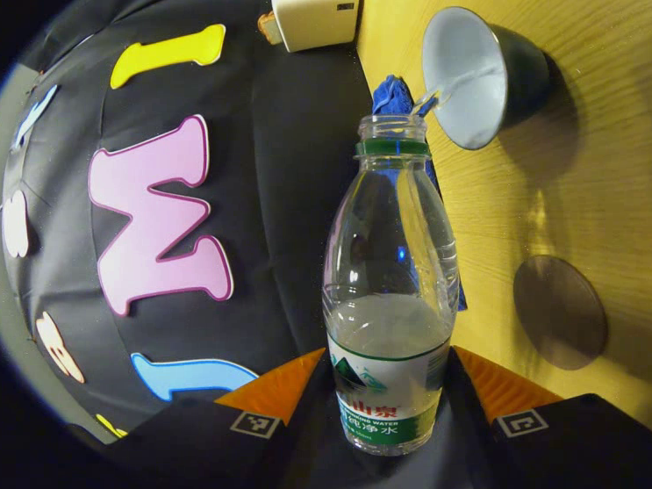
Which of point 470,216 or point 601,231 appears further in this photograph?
point 470,216

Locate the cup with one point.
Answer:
[479, 77]

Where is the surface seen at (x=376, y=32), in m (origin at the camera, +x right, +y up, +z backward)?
(0.061, 0.420, -0.360)

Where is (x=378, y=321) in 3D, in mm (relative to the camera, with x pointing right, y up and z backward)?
(18, -33, -101)

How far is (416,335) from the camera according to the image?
99 millimetres

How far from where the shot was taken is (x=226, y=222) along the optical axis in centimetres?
49.7

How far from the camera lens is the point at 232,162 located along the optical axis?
50.2cm

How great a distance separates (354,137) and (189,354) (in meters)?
0.600

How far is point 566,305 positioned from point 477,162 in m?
0.134

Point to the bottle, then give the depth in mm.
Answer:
(389, 287), 98 mm

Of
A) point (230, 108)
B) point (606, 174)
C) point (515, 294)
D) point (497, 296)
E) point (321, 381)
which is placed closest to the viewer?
point (606, 174)

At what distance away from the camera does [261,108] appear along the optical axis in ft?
1.680

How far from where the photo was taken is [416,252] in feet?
0.311

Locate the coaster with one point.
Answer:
(558, 312)

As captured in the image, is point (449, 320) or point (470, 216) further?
point (470, 216)

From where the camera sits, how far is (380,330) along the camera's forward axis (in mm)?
101

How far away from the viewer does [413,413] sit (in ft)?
0.359

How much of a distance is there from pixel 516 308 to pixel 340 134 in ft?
1.585

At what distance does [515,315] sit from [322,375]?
0.159m

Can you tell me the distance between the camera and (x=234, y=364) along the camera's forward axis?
1.601 ft
